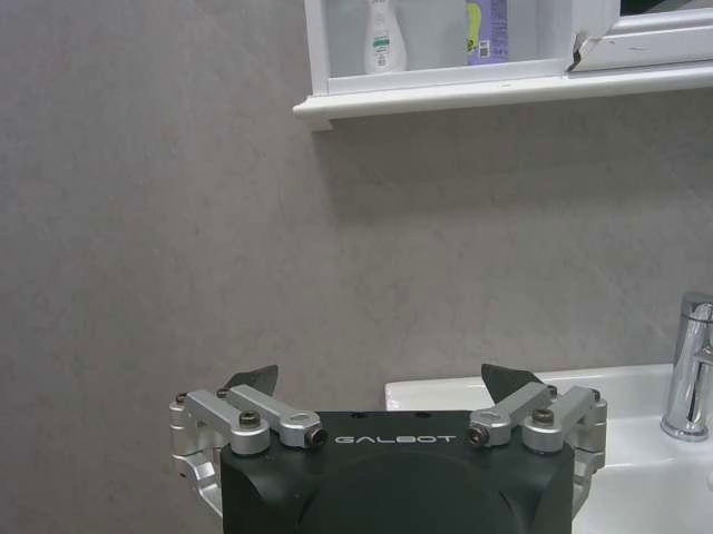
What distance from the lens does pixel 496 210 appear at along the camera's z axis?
2.112 ft

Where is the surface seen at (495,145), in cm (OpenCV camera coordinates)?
(19.4, -18.1, 62.3)

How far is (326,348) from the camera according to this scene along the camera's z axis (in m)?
0.690

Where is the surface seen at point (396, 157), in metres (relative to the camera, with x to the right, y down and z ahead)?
(0.054, -0.165, 0.632)

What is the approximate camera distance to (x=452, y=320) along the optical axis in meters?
0.683

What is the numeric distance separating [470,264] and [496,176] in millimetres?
133

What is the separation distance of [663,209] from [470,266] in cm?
28.8

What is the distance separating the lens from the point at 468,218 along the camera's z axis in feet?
2.127

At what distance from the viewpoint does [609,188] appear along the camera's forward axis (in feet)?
2.065

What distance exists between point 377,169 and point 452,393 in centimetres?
33.7

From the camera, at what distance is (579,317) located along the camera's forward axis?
0.673 meters

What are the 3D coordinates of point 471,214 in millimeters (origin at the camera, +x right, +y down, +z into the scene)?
(167, -85, 646)

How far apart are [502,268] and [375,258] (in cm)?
19.2

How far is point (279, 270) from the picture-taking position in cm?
67.1

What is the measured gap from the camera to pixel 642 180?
625 millimetres

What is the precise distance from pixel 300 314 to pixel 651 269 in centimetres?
53.4

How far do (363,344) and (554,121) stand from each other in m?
0.427

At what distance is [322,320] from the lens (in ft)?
2.249
